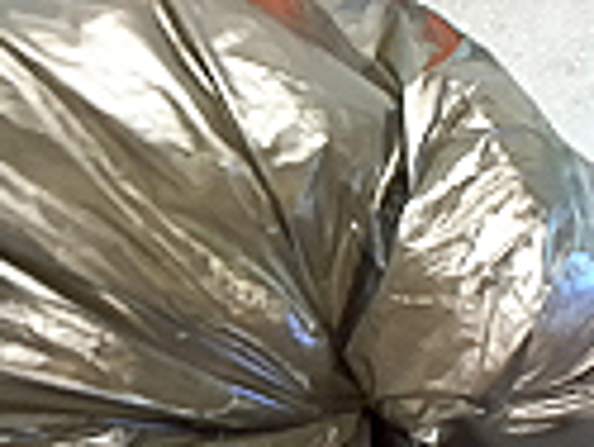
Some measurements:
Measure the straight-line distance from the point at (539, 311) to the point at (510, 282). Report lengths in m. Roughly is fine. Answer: It's about 0.01 m.
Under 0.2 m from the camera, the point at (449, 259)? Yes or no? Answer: Yes
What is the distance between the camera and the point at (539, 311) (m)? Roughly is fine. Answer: Estimated at 0.10 m.
